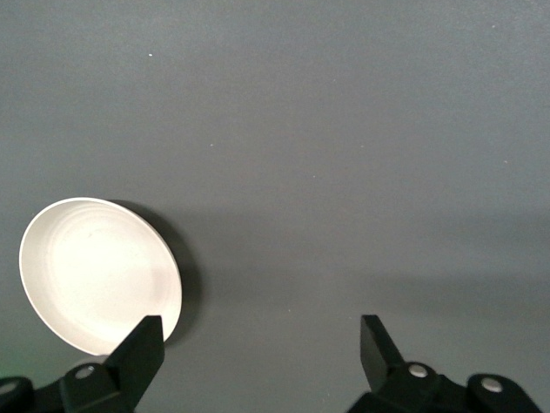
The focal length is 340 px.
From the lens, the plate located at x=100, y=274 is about 0.398 meters away.
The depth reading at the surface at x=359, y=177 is 0.332 meters.
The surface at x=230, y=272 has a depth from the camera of 0.381 meters.
